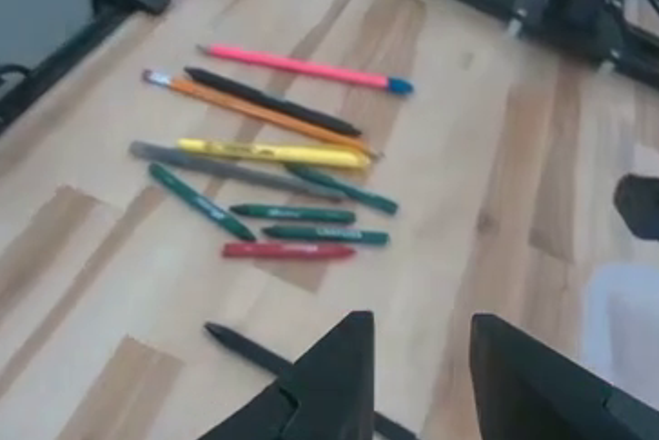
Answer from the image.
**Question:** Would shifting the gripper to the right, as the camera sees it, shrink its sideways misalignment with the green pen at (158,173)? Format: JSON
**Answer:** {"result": "no"}

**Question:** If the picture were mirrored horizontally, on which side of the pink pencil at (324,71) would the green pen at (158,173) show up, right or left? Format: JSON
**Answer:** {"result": "right"}

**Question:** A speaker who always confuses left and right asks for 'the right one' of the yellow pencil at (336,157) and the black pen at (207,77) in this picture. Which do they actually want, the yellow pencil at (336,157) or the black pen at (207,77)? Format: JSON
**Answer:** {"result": "the black pen"}

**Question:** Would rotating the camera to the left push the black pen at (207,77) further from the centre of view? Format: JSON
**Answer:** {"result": "no"}

